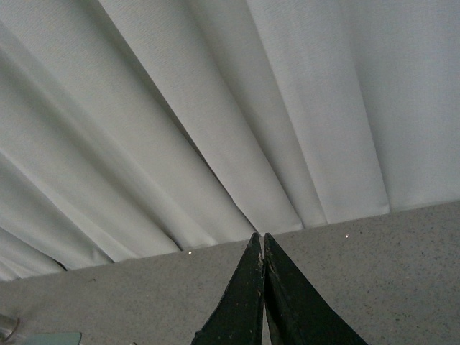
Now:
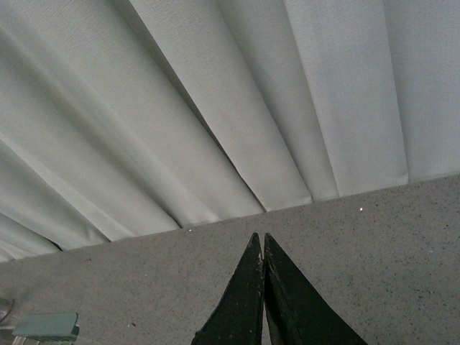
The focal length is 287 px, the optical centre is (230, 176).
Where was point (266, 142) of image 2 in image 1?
[258, 176]
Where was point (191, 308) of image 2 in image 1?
[190, 328]
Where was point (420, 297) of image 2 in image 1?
[397, 320]
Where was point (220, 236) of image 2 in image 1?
[217, 259]
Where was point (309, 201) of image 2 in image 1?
[300, 228]
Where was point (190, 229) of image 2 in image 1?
[189, 252]
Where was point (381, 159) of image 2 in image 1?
[362, 191]
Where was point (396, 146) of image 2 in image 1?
[375, 180]
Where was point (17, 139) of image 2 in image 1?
[34, 170]
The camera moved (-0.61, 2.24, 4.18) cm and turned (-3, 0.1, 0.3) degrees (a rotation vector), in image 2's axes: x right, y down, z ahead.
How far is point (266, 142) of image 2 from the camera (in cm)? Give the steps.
In image 1: (258, 176)
Lens distortion: small
Without the rotation = (258, 176) rotated by (3, -0.1, -0.3) degrees = (257, 161)
Disparity in y = 161 - 142 = 19 px
Pixels from centre = 161 - 176 = -15 px
Depth = (focal length * move down - pixels from centre * move ahead) / disparity = (287 * 2.24 - (-15) * 4.18) / 19 = (642.88 - (-62.7)) / 19 = 705.58 / 19 = 37.1 cm
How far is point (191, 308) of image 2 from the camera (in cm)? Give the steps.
In image 1: (190, 328)
Lens distortion: small
Without the rotation = (190, 328) rotated by (3, -0.1, -0.3) degrees = (191, 309)
Disparity in y = 309 - 308 = 1 px, too small to triangulate
Estimated depth ~ 44.2 cm
